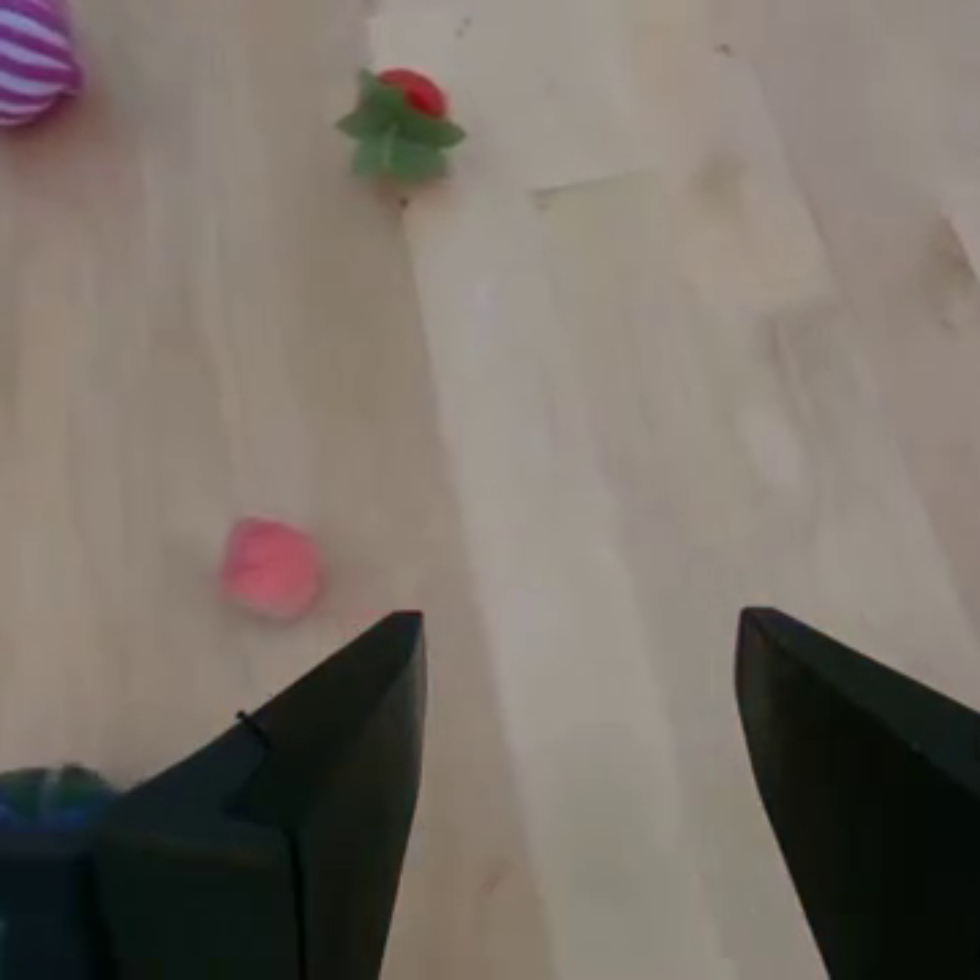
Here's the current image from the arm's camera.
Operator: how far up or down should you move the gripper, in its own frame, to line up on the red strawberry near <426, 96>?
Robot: 7.8 cm up
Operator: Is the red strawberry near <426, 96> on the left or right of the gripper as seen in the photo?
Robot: left
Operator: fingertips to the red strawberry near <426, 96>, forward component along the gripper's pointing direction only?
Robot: 23.4 cm
